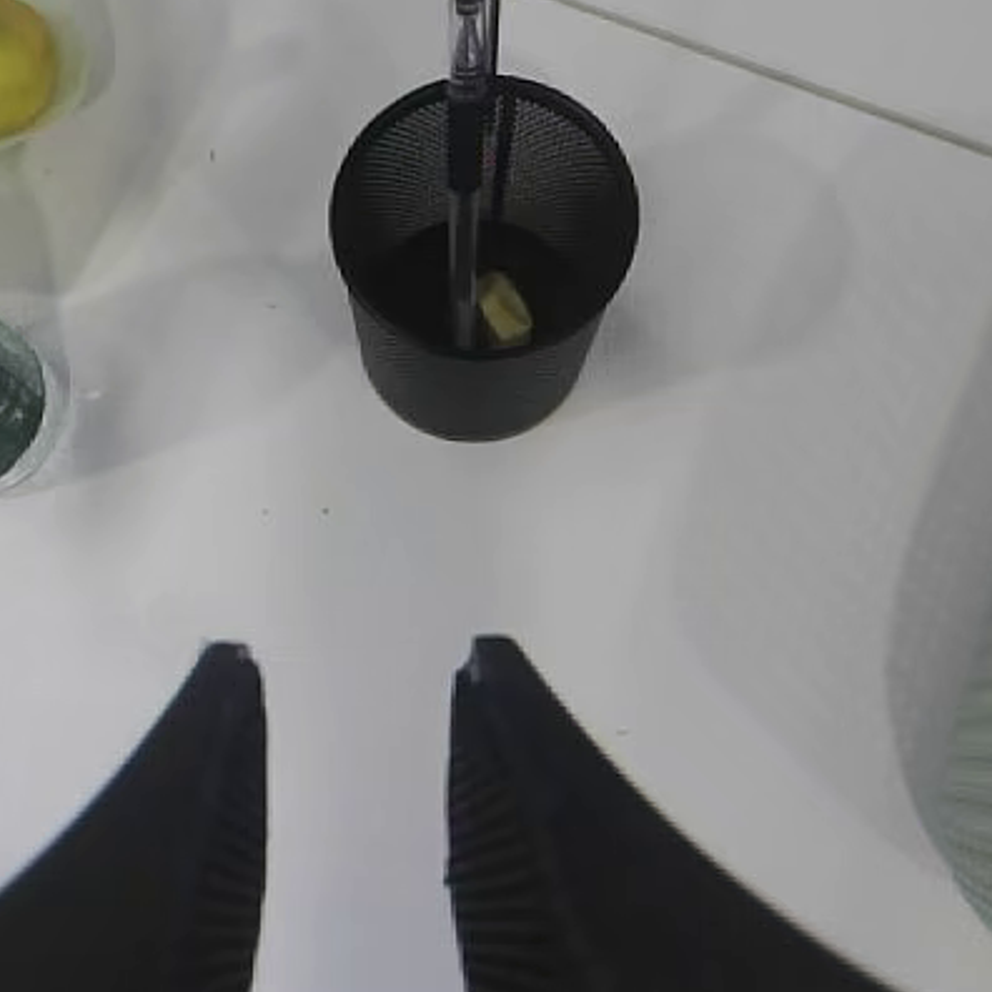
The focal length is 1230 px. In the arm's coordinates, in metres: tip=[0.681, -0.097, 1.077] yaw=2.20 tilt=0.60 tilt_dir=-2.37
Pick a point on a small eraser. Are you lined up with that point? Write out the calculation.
Small eraser: pixel (504, 309)
Where the gripper would land if it went straight down: (418, 640)
Gap right in the picture ≈ 0.029 m
Gap up in the picture ≈ 0.105 m
Picture right, in the arm's axes = (cos(yaw), sin(yaw)) = (cos(2.20), sin(2.20)) = (-0.589, 0.808)
Picture up, in the arm's axes = (-sin(yaw), cos(yaw)) = (-0.808, -0.589)
Move = gap right × picture right + gap up × picture up = 0.029 × (-0.589, 0.808) + 0.105 × (-0.808, -0.589) = (-0.102, -0.038) m
New position = tip + move = (0.681, -0.097) + (-0.102, -0.038) = (0.579, -0.135) m
Length of the move = √((-0.102)² + (-0.038)²) = 0.109 m
Lined up (within 0.02 m)? 0.109 ≥ 0.02, so no
